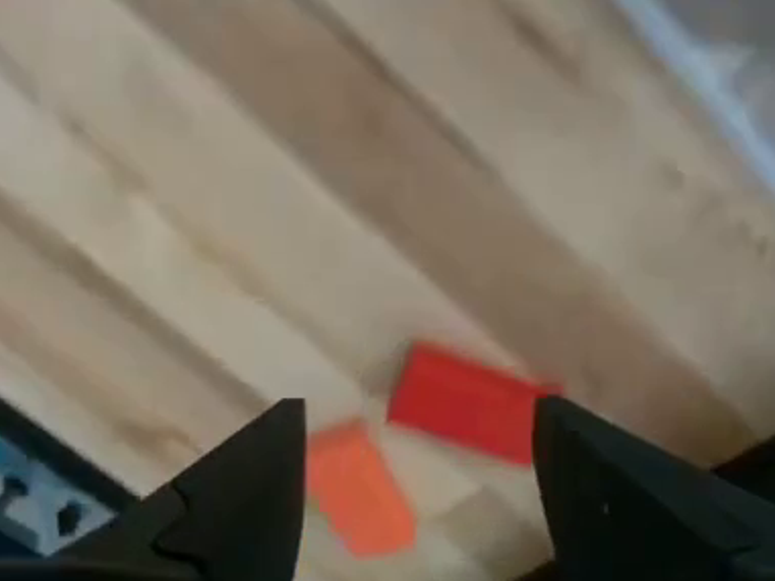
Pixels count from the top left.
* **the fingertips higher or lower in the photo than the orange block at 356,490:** higher
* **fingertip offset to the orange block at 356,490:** left 1.4 centimetres, then down 12.1 centimetres, then forward 15.0 centimetres
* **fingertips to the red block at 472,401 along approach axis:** 13.0 centimetres
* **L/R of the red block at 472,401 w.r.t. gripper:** right
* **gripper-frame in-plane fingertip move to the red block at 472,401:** right 3.1 centimetres, then down 6.6 centimetres
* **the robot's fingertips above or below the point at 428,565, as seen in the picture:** above
